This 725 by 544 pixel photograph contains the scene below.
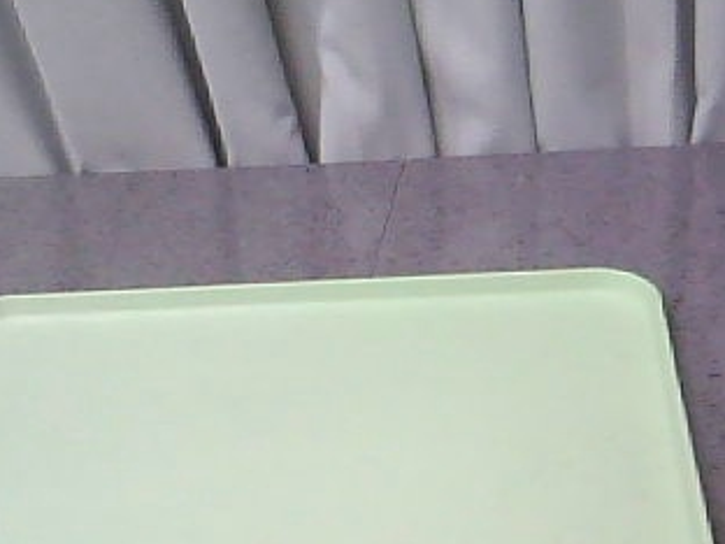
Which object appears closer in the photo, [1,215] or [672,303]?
[672,303]

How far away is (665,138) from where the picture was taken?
77.3cm

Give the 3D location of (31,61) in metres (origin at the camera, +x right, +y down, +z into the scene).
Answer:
(-0.223, -0.141, 0.818)

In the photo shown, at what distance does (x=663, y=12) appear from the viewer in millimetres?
738

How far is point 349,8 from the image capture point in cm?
75.7

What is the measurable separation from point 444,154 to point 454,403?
326 mm

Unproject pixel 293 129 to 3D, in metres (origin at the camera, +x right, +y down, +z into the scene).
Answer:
(-0.047, -0.099, 0.812)

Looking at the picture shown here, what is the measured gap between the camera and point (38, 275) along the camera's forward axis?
0.70m

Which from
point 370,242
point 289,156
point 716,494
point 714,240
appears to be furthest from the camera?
point 289,156

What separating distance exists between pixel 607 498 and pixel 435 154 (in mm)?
406

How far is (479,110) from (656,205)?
0.15m

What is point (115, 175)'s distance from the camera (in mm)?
834

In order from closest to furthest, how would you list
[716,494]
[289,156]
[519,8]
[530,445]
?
[716,494]
[530,445]
[519,8]
[289,156]

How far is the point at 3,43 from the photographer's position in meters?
0.81

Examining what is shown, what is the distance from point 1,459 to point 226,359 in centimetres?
11.2

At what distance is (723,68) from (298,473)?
43.1cm

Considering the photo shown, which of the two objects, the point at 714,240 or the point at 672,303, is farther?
the point at 714,240

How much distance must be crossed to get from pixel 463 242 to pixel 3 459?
0.28 metres

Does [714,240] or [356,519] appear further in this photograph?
[714,240]

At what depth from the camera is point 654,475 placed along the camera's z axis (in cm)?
44.8

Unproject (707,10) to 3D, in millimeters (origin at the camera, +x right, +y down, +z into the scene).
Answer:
(220, -167, 729)

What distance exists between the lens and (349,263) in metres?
0.66

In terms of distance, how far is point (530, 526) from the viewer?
0.43 meters
